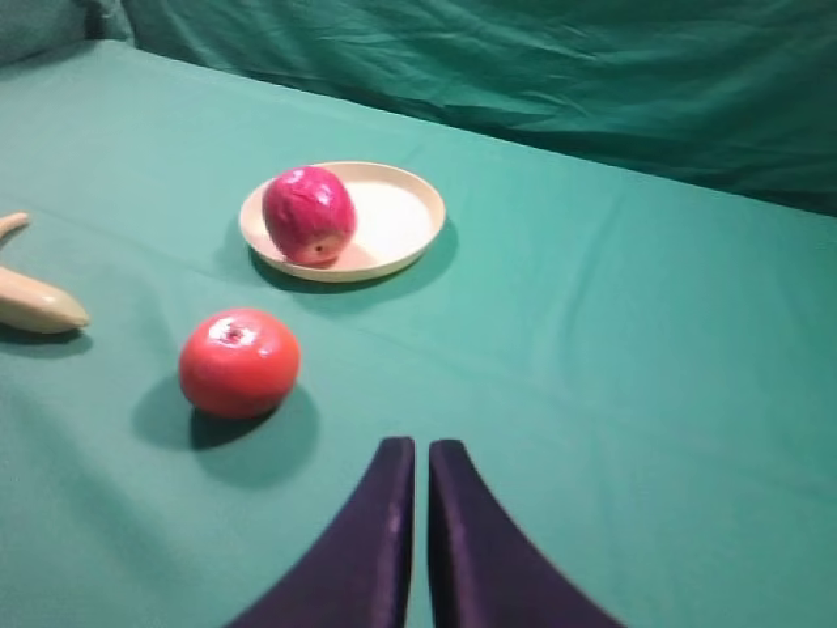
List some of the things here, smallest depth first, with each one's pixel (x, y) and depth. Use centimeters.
red tomato: [238, 363]; 39.1 cm
beige banana: [26, 304]; 46.9 cm
dark pink apple: [309, 213]; 50.9 cm
beige plate: [399, 213]; 61.6 cm

